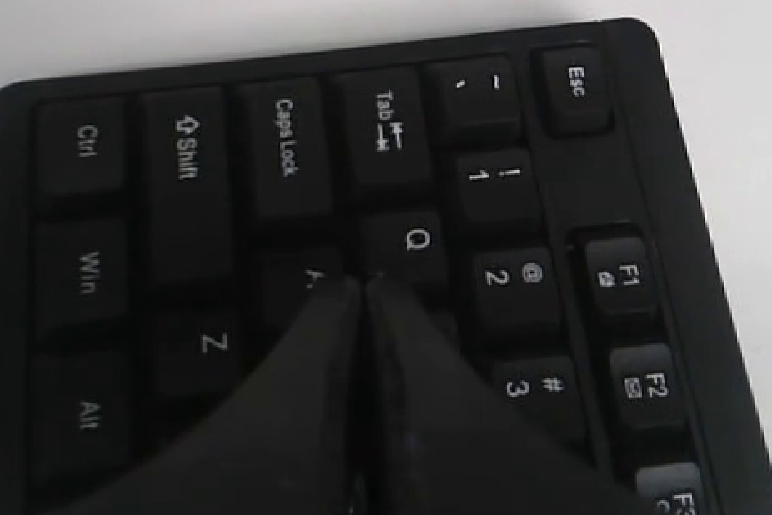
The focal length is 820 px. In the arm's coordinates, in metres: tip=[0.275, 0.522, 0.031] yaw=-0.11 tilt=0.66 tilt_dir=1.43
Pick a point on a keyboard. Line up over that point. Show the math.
Keyboard: at (89, 142)
Spot straight below the gripper: (348, 385)
Gap right in the picture ≈ -0.050 m
Gap up in the picture ≈ 0.042 m
Picture right, in the arm's axes = (cos(yaw), sin(yaw)) = (cos(-0.11), sin(-0.11)) = (0.994, -0.110)
Picture up, in the arm's axes = (-sin(yaw), cos(yaw)) = (0.110, 0.994)
Move = gap right * picture right + gap up * picture up = -0.050 * (0.994, -0.110) + 0.042 * (0.110, 0.994) = (-0.045, 0.047) m
New position = tip + move = (0.275, 0.522) + (-0.045, 0.047) = (0.230, 0.569) m
Distance to move = sqrt((-0.045)^2 + 0.047^2) = 0.065 m
Already lined up (within 0.02 m)? 0.065 >= 0.02, so no
